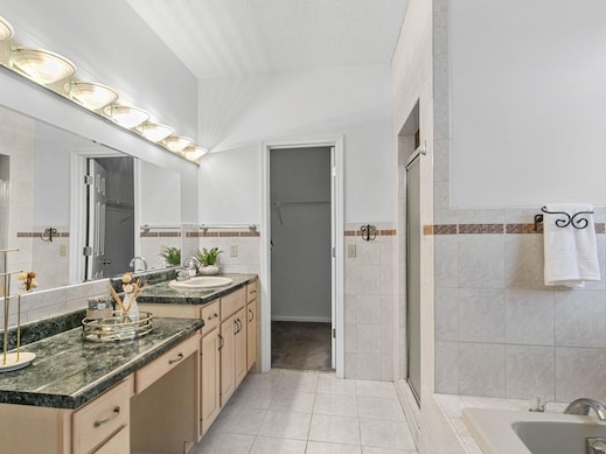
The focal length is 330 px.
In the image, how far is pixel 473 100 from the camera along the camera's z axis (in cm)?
172

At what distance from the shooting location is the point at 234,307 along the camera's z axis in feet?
7.83

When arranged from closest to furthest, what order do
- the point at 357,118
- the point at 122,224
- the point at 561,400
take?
the point at 561,400 < the point at 122,224 < the point at 357,118

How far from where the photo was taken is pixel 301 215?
4736mm

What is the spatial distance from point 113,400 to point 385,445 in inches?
63.3

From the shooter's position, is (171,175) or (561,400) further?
(171,175)

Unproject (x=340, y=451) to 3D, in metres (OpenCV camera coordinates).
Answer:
(0.21, 1.28, 1.89)

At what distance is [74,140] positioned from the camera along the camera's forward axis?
5.45 feet

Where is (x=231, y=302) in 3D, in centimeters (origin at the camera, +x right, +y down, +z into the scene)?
(-51, 54, 234)

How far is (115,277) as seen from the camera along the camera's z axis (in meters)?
1.96

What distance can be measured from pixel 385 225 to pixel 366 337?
975mm

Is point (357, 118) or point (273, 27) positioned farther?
point (357, 118)

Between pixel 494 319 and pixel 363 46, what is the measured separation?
221cm

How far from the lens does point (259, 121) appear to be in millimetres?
3060

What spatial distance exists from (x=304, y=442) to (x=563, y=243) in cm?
172

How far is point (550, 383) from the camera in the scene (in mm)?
1650

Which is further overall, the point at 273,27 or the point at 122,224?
the point at 273,27

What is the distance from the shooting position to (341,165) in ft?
9.63

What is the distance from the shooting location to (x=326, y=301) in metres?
4.67

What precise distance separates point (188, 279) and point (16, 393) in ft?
5.64

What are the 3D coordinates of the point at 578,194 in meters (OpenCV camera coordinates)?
(1.32, -0.15, 1.67)

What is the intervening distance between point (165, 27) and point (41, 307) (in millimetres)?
2038

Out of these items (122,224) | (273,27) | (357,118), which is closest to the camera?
(122,224)
